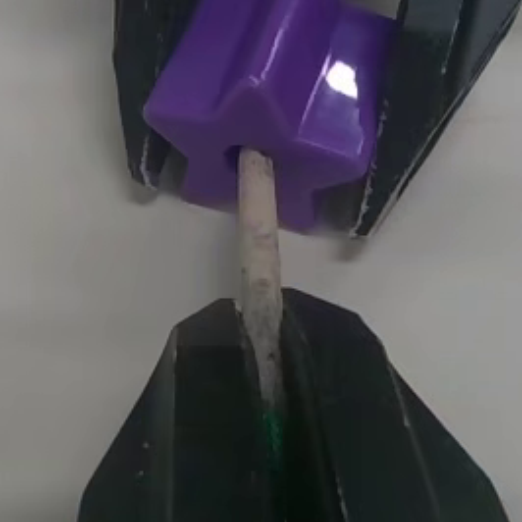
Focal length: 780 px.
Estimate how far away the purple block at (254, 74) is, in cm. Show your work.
Actual size ≈ 3.3 cm
Endpoints: (184, 37), (375, 138)
Size in the image = √((375 - 184)² + (138 - 37)²) = 216 px
Depth = focal length · actual size / size in the image = 780 · 3.3 / 216 = 11.9 cm
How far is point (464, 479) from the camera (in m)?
0.06
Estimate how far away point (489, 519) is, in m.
0.06
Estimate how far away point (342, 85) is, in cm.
11.5
